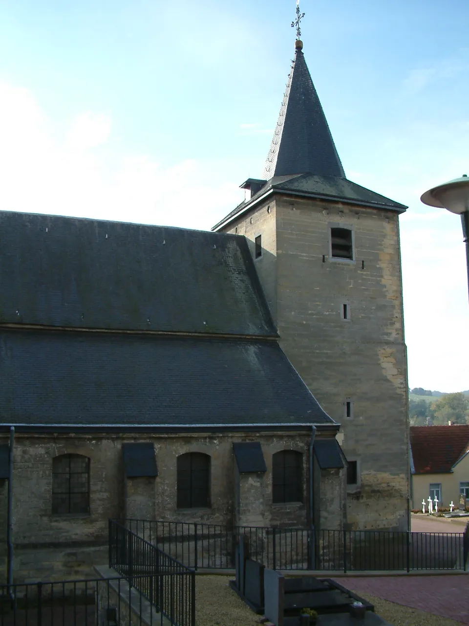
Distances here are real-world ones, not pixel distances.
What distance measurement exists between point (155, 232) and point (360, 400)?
31.9ft

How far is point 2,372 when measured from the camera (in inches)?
651

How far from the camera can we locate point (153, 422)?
16391mm

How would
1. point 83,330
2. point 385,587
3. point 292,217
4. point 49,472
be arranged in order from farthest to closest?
1. point 292,217
2. point 83,330
3. point 49,472
4. point 385,587

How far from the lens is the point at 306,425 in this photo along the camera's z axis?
58.2 feet

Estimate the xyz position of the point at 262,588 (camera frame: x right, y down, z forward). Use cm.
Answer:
(47, 468, 1033)

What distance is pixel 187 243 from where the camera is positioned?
22.9 meters

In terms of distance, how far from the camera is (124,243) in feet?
71.6

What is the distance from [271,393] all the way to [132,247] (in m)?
7.49

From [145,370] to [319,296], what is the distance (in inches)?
286

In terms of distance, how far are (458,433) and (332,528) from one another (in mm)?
25872

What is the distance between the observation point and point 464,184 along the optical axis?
790cm

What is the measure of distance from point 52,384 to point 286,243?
9690 millimetres

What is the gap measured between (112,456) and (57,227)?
29.3 ft

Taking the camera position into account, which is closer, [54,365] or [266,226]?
[54,365]

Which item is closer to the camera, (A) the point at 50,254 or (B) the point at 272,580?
(B) the point at 272,580

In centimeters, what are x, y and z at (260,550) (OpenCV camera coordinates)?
(70, 646, 1650)

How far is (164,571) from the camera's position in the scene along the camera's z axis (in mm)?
11094

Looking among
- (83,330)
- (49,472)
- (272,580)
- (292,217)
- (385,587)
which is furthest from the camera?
(292,217)

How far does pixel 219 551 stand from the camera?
1667cm

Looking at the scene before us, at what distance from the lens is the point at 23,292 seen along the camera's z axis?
62.3 feet

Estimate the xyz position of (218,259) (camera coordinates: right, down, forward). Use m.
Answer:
(-0.62, -2.03, 23.00)

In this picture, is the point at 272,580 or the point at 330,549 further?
the point at 330,549
